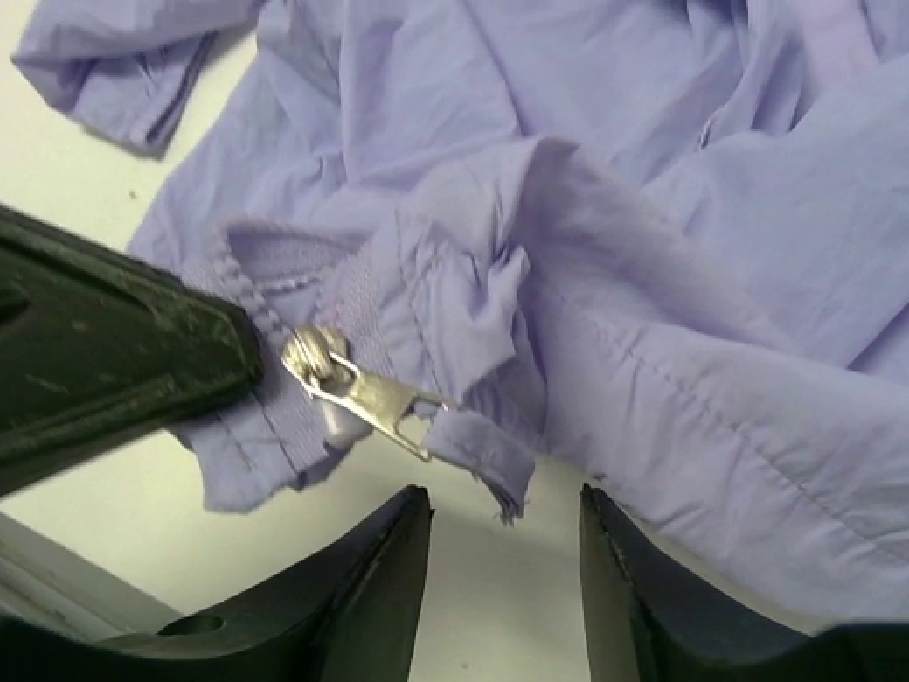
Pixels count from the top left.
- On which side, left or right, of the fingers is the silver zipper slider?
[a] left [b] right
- [a] left
